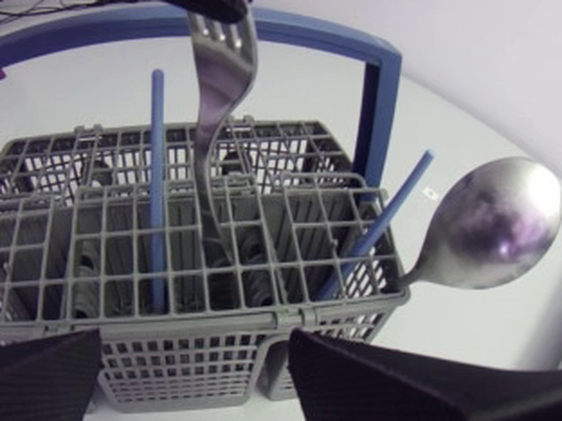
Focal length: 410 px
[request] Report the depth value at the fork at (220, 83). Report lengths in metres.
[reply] Its depth is about 0.106 m.
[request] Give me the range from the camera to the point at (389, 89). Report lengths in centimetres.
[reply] Roughly 19.2 cm.
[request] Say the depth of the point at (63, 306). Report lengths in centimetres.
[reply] The depth is 15.3 cm.
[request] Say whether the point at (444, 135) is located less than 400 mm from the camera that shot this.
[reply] no
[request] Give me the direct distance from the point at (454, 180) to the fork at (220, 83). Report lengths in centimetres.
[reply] Best guess: 43.3 cm.
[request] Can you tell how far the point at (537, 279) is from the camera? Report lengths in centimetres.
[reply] It's about 37.5 cm away.
